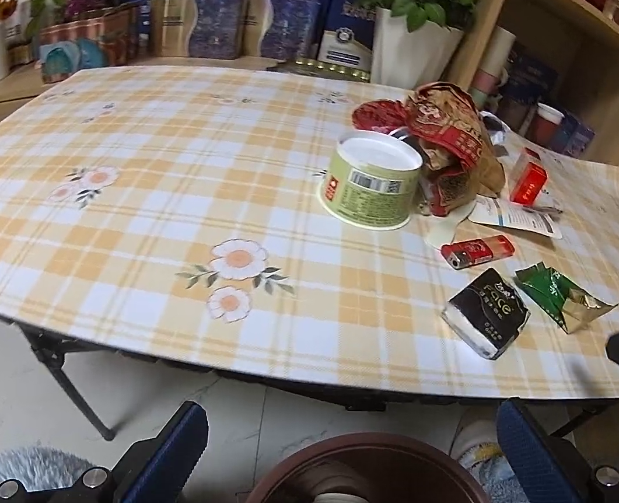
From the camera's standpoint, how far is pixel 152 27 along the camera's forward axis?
28.22 inches

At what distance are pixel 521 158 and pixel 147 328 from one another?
0.461 metres

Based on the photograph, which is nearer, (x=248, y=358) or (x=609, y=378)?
(x=248, y=358)

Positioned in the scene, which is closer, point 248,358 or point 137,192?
point 248,358

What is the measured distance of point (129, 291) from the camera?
207 millimetres

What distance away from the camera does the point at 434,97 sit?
1.002 ft

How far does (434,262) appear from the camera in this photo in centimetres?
27.6

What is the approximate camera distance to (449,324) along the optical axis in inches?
8.97

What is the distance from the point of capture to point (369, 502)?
0.418 m

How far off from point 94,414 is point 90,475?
0.563 m

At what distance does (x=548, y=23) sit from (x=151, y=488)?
1167mm

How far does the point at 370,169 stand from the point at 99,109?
0.392 m

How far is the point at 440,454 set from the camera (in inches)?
11.95

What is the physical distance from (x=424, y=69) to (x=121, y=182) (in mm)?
579

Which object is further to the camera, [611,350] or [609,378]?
[609,378]

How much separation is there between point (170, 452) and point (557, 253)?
16.00 inches

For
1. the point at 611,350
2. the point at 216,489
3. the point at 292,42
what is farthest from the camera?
the point at 292,42

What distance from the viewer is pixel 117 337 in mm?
182

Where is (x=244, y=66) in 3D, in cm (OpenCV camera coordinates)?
(-15.1, -40.8, 71.0)

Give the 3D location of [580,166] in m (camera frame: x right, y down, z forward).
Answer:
(0.611, -0.223, 0.640)

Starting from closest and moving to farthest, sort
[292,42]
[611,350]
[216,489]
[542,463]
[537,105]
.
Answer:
1. [542,463]
2. [611,350]
3. [216,489]
4. [537,105]
5. [292,42]

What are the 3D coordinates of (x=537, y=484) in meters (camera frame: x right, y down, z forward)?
(0.056, 0.057, 0.062)

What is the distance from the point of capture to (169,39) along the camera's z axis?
72.5 cm
